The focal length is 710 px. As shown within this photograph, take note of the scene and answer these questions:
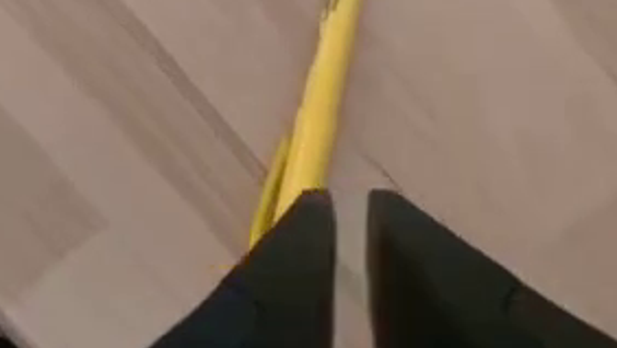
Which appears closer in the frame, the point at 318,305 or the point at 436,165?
the point at 318,305

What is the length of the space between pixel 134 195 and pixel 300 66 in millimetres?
55

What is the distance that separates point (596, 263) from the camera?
0.191 meters

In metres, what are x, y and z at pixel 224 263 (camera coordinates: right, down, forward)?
(-0.022, 0.023, 0.191)

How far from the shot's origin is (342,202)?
91mm

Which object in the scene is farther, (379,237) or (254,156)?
(254,156)

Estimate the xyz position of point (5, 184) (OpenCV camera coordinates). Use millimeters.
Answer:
(-80, 3, 185)

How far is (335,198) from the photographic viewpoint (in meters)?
0.093

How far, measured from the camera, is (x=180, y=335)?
62 mm

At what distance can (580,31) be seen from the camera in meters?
0.178

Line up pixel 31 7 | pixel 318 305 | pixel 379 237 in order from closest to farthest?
pixel 318 305
pixel 379 237
pixel 31 7

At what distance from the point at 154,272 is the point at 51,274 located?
2.8 cm

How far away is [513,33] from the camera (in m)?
0.178

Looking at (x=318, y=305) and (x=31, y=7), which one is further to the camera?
(x=31, y=7)

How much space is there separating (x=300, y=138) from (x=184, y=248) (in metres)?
0.043

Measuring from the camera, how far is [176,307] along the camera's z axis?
193mm

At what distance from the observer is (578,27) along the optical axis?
0.584 feet

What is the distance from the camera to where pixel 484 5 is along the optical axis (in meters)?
0.176

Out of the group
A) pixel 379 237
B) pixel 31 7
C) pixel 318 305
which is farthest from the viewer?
pixel 31 7

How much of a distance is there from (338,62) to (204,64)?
34mm

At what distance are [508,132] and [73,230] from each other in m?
0.116

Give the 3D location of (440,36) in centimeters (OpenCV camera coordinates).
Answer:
(3.3, -3.5, 17.8)

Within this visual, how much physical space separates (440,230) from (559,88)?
113 millimetres
